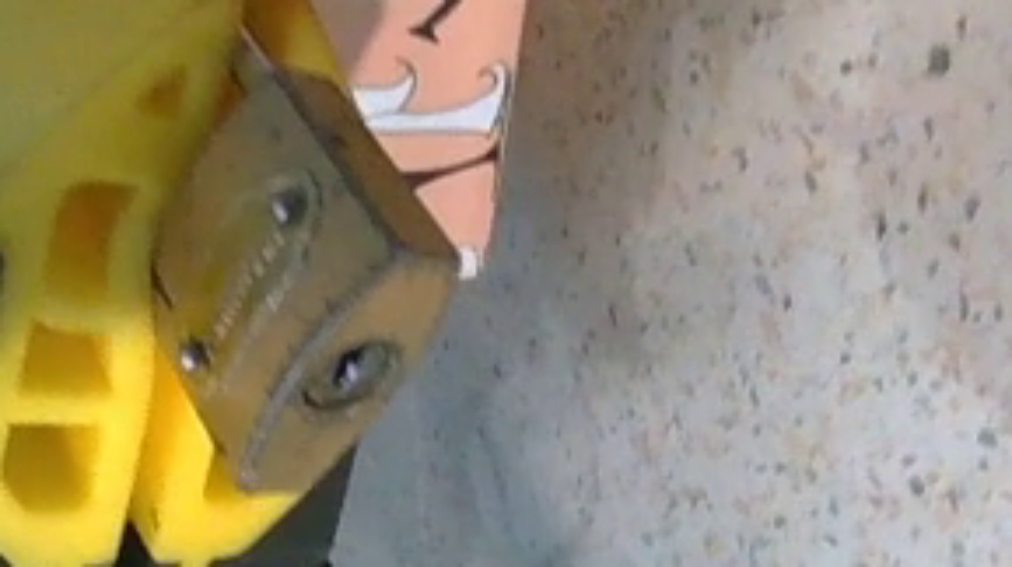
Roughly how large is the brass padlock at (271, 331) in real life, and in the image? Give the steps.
Real span ≈ 3.1 cm
Opposite edges: (216, 452), (365, 128)
Apparent span = √((365 - 216)² + (452 - 128)²) = 357 px
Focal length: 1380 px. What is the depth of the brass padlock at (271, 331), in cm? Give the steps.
Distance = focal length × real span / apparent span = 1380 × 3.1 / 357 = 12.0 cm
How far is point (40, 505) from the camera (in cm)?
13.2
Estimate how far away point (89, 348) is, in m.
0.132
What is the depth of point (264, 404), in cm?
11.7
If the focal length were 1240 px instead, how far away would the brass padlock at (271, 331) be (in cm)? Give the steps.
Distance = focal length × real span / apparent span = 1240 × 3.1 / 357 = 10.8 cm
